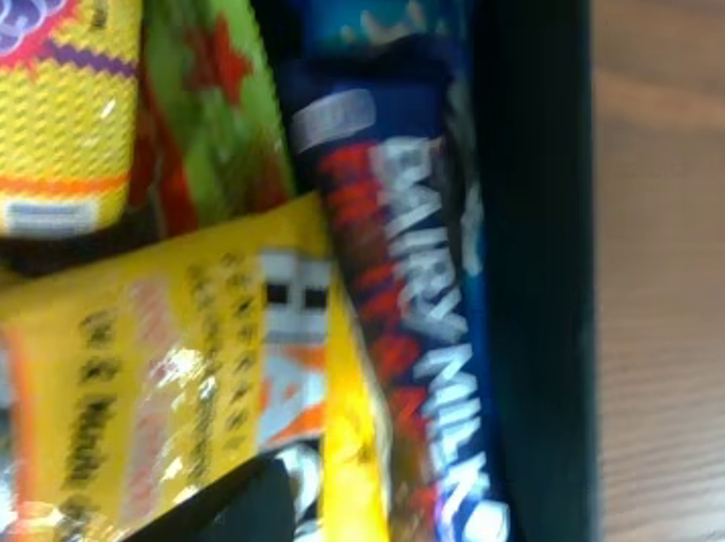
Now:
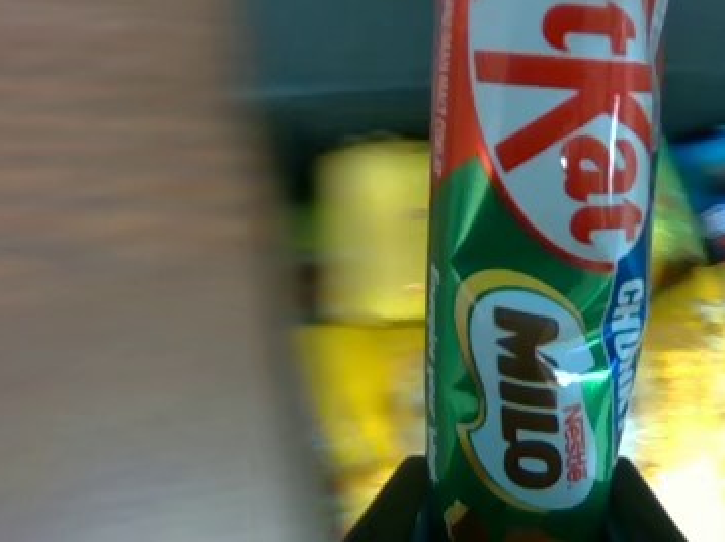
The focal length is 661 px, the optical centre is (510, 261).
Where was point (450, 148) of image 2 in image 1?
moved
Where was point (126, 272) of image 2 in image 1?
out of view
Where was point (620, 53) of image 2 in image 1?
moved
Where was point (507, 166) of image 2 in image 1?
moved
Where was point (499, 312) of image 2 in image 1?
moved
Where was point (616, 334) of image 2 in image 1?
moved
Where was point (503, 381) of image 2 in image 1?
moved
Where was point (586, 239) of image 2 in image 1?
moved
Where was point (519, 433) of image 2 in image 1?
moved
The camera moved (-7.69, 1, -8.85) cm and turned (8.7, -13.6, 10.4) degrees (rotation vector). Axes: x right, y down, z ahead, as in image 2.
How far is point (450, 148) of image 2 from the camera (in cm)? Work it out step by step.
Same point in image 1: it moved, so can't triangulate
Depth ≈ 6.3 cm
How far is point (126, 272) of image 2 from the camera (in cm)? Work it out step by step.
Same point in image 1: out of view, so can't triangulate
Depth ≈ 23.0 cm
